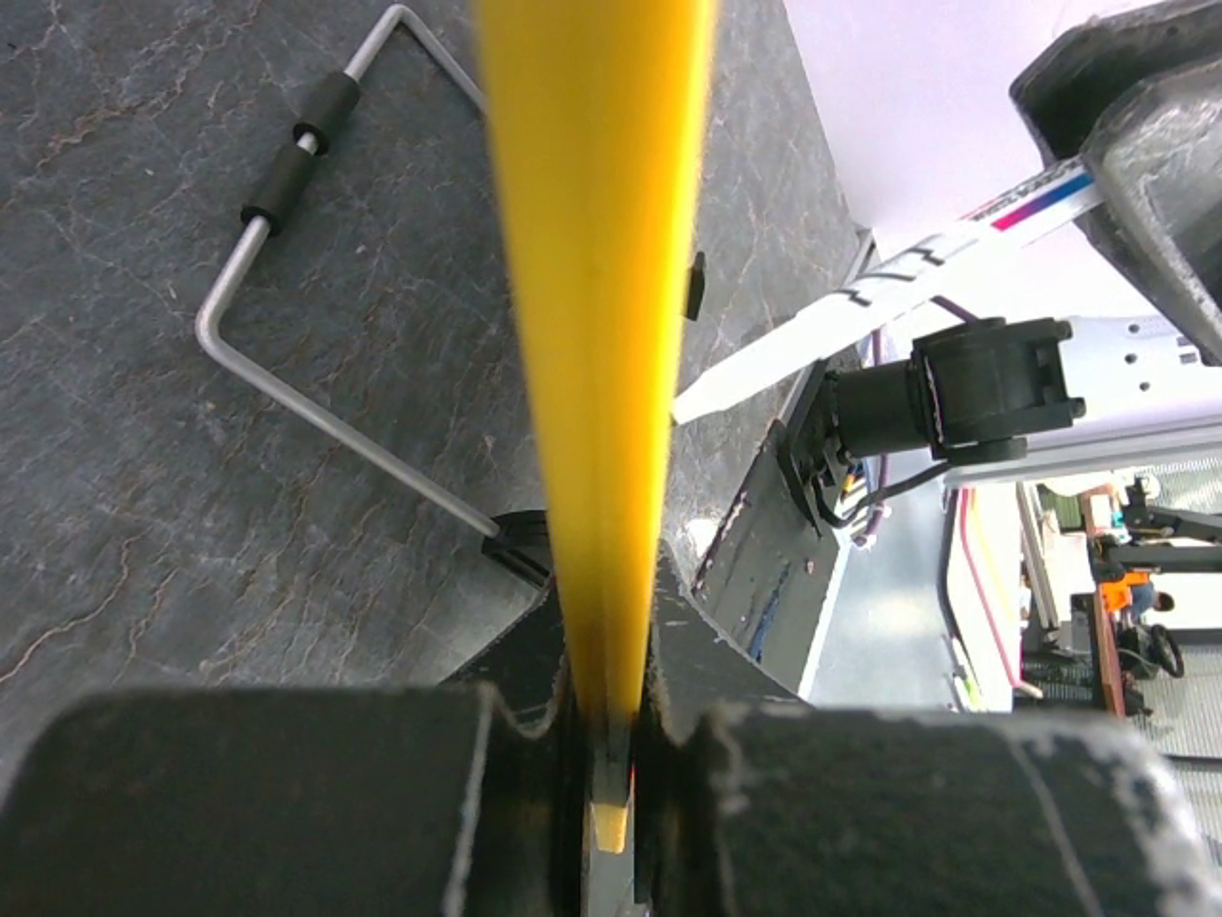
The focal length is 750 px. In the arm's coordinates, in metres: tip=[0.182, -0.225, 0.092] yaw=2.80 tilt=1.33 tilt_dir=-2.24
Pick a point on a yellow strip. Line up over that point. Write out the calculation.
Yellow strip: at (596, 86)
Where the gripper would land: (343, 594)
Offset right in the picture ≈ -0.095 m, after correcting for the viewing angle (in raw pixels, the point is right of the landing spot)
Offset up in the picture ≈ 0.001 m
Picture right, in the arm's axes = (cos(yaw), sin(yaw)) = (cos(2.80), sin(2.80)) = (-0.942, 0.335)
Picture up, in the arm's axes = (-sin(yaw), cos(yaw)) = (-0.335, -0.942)
Move = offset right * picture right + offset up * picture up = -0.095 * (-0.942, 0.335) + 0.001 * (-0.335, -0.942) = (0.089, -0.033) m
Goal = tip + move = (0.182, -0.225) + (0.089, -0.033) = (0.271, -0.258) m
Distance to move = sqrt(0.089^2 + (-0.033)^2) = 0.095 m
Lined up to begin with (within 0.02 m)? 0.095 >= 0.02, so no
